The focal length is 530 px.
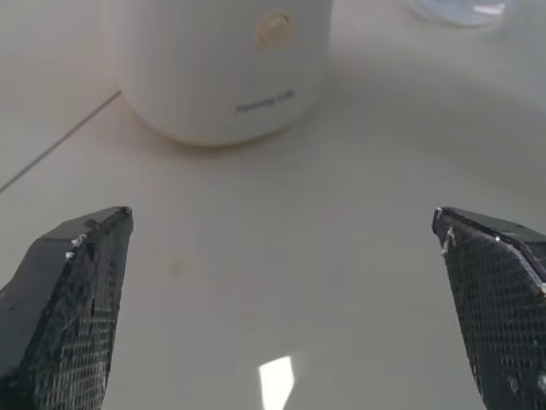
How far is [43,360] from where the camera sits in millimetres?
59

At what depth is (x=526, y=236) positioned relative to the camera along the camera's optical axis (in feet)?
0.261

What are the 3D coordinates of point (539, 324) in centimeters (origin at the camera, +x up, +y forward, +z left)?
(-1.5, 7.1, -3.4)

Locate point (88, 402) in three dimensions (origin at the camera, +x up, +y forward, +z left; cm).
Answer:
(-2.8, 7.4, 2.6)

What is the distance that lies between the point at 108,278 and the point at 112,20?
0.735ft

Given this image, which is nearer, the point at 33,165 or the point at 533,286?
the point at 533,286

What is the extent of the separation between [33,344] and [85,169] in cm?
26.0

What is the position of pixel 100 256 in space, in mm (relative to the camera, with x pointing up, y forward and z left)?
(-8, 81, 27)

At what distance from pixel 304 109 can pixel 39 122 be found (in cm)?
16.3

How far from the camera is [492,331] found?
8.4 cm

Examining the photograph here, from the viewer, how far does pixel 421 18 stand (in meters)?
0.423

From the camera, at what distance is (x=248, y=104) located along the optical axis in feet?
0.965

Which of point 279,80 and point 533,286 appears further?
point 279,80

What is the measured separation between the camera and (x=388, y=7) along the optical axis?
427 millimetres

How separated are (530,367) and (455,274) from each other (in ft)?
0.091

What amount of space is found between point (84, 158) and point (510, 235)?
270 mm

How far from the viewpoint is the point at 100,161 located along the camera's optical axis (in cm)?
30.6

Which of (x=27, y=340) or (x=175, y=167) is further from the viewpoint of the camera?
(x=175, y=167)

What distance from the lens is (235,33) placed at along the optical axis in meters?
0.257

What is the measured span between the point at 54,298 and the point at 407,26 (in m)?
0.403

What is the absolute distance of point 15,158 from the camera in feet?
0.987
